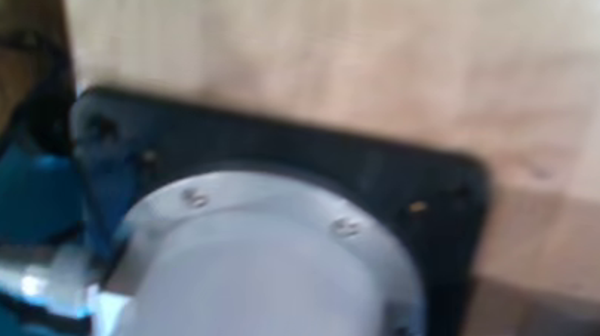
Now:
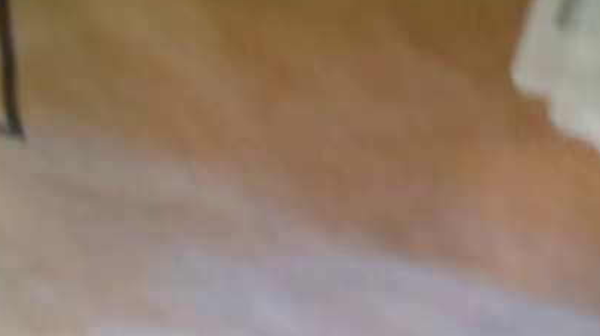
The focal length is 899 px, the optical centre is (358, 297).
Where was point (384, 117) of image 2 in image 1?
out of view
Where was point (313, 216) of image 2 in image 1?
out of view
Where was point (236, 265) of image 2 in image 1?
out of view
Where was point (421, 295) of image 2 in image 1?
out of view
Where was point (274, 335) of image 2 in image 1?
out of view
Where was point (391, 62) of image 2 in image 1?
out of view
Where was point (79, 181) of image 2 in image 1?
out of view
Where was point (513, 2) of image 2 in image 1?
out of view
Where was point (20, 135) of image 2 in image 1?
out of view
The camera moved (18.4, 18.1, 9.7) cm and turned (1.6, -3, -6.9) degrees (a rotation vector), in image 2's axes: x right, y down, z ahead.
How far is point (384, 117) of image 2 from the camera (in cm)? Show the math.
In image 1: out of view, so can't triangulate
Depth by eye ≈ 17.0 cm
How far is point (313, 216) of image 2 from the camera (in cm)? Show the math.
In image 1: out of view, so can't triangulate
Depth by eye ≈ 19.4 cm
